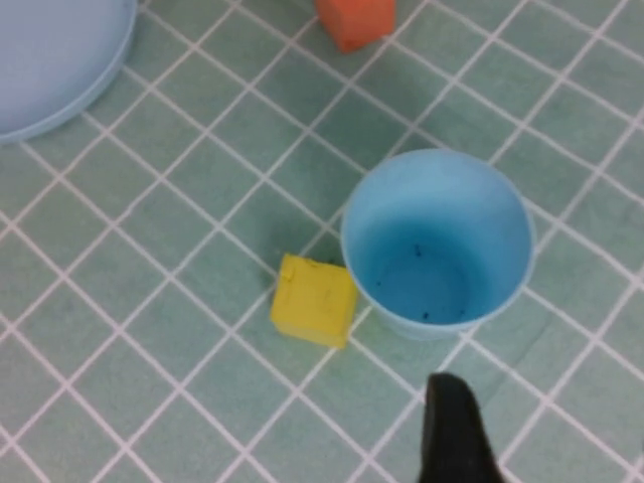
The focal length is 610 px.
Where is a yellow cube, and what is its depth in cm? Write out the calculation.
Position in the image: (314, 300)
Endpoints: (275, 291), (355, 311)
Size in the image = sqrt((355 - 275)^2 + (311 - 291)^2) = 82 px
True size ≈ 4.4 cm
Distance = focal length * true size / size in the image = 610 * 4.4 / 82 = 32.7 cm
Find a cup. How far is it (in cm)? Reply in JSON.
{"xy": [435, 243], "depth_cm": 35.0}
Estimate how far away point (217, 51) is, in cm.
42.4
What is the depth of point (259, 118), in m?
0.41
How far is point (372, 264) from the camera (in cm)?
34.6
